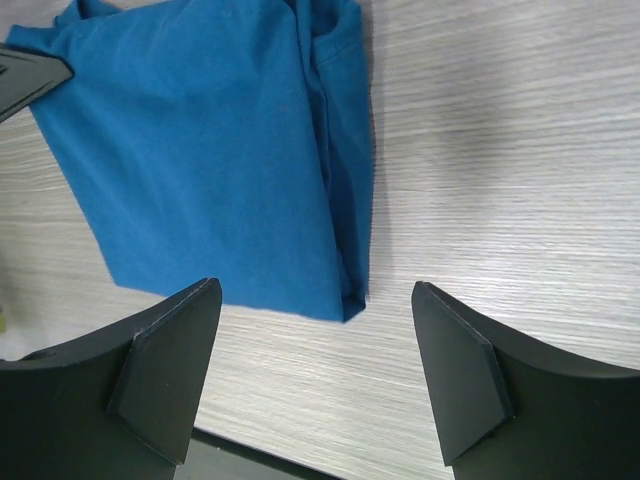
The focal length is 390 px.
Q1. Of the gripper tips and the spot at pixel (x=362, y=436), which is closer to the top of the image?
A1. the gripper tips

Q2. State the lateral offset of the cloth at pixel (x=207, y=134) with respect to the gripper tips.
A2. left by 6.8 cm

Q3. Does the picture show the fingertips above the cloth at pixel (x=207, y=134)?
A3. no

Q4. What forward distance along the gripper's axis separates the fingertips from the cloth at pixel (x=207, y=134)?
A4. 12.2 cm

